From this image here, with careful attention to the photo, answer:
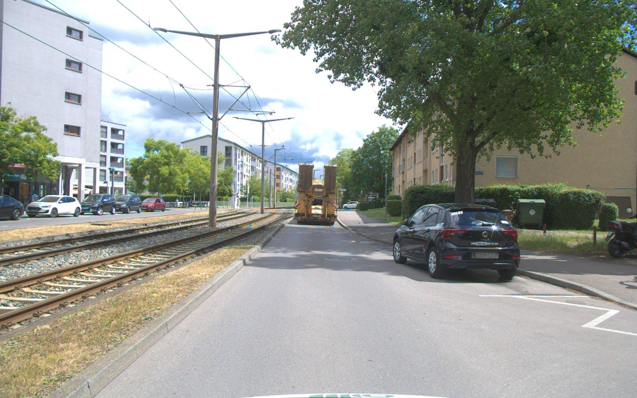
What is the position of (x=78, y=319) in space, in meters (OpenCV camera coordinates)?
(-2.90, 1.40, 6.32)

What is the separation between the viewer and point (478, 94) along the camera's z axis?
66.2 ft

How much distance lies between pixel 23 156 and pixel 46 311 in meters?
29.1

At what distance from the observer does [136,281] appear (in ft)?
34.1

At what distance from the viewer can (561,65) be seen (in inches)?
700

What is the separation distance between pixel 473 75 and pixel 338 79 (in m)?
5.30

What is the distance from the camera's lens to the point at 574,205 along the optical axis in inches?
1026

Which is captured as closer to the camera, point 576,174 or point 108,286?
point 108,286

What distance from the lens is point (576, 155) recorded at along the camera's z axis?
33.8 m

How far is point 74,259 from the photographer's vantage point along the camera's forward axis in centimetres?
1375

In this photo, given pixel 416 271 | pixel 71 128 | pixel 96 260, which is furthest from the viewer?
pixel 71 128

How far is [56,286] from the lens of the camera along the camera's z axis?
9832mm

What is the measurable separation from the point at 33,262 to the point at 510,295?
11.2 metres

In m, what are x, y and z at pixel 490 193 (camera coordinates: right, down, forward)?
(9.00, -0.11, 28.82)

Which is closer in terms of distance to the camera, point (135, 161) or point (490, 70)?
point (490, 70)

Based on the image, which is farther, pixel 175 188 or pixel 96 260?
pixel 175 188

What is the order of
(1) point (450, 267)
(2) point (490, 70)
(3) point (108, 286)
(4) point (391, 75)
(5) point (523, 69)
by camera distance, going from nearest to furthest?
(3) point (108, 286)
(1) point (450, 267)
(2) point (490, 70)
(5) point (523, 69)
(4) point (391, 75)

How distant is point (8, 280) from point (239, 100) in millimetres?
18985

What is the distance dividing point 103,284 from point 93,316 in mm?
4184

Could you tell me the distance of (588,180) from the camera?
3374 centimetres

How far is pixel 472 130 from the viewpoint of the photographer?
80.2 ft

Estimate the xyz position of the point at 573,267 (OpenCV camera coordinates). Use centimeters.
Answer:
(541, 149, 1162)

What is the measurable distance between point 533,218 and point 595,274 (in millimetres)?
17283
